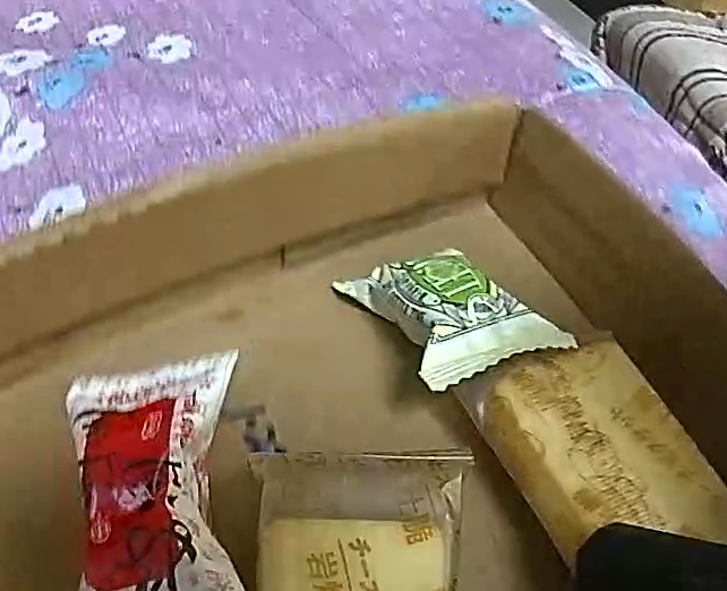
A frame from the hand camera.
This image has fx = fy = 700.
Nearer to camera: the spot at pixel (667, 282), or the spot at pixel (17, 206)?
The spot at pixel (667, 282).
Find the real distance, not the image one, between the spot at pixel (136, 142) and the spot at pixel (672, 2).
190.2 cm.
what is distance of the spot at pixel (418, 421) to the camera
15.4 cm.
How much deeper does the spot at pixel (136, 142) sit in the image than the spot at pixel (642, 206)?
5.0 cm.
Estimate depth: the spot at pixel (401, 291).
15.7 cm.
